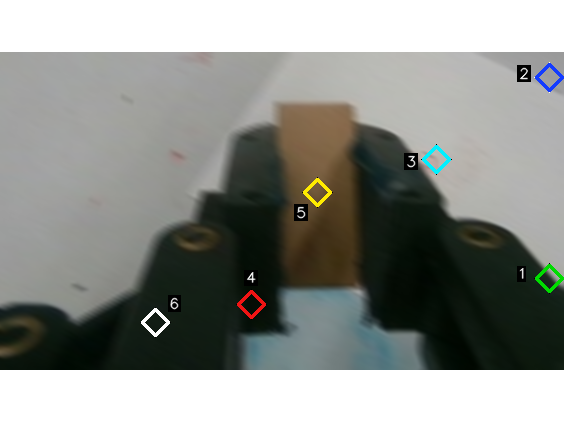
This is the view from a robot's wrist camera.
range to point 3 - 7.0 in
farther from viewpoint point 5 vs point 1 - Point 5
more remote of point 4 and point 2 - Point 2
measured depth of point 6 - 2.4 in
